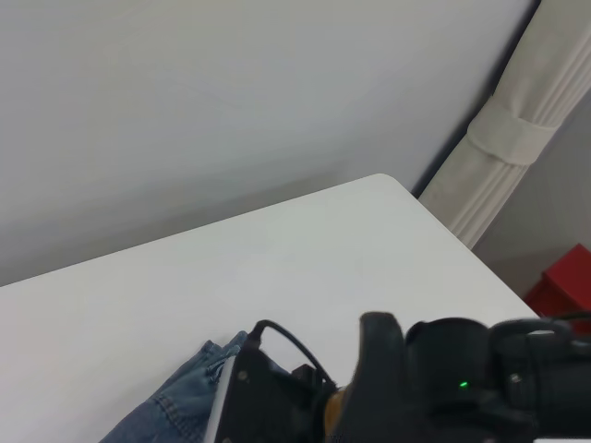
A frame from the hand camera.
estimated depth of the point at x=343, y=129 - 102.3 centimeters.
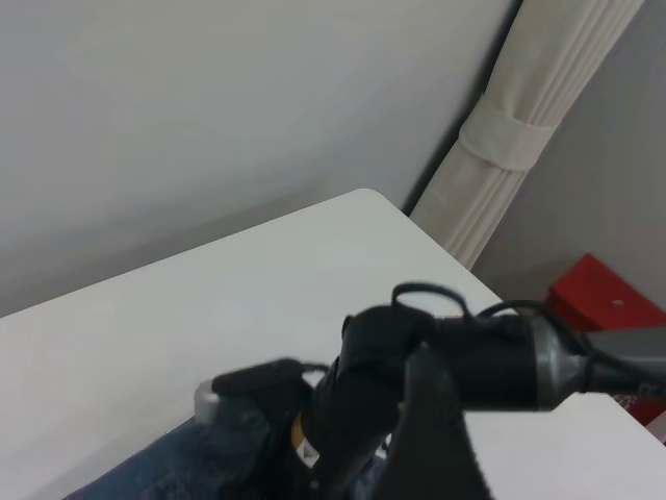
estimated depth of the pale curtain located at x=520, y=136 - 125.8 centimeters.
